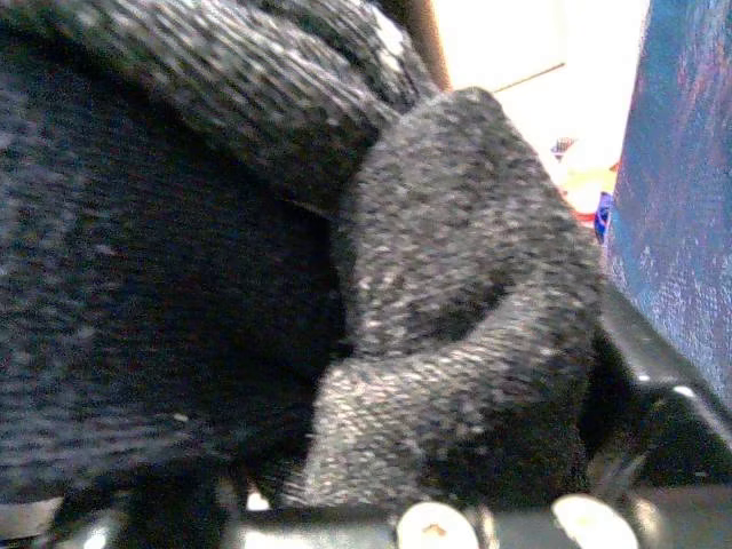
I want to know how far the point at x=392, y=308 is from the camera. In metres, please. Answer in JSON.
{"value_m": 0.053}
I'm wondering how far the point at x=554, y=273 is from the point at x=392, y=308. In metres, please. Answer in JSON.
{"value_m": 0.019}
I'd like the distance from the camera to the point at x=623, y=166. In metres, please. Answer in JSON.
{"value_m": 0.342}
